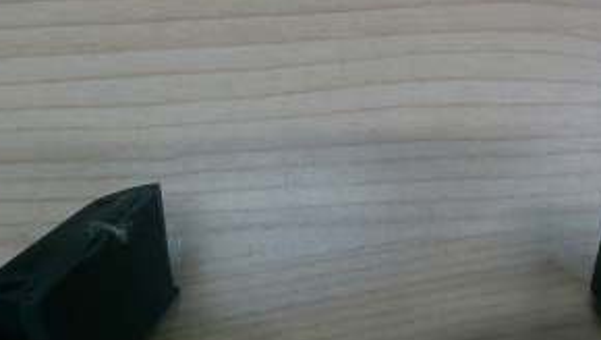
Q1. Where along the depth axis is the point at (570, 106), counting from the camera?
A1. The depth is 11.7 centimetres.

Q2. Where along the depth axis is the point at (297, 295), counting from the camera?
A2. The depth is 10.1 centimetres.

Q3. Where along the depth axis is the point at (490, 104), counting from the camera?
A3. The depth is 12.0 centimetres.

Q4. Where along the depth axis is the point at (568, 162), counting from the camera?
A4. The depth is 11.0 centimetres.

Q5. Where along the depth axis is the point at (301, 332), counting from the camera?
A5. The depth is 9.7 centimetres.

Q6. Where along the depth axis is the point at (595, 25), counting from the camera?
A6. The depth is 12.9 centimetres.

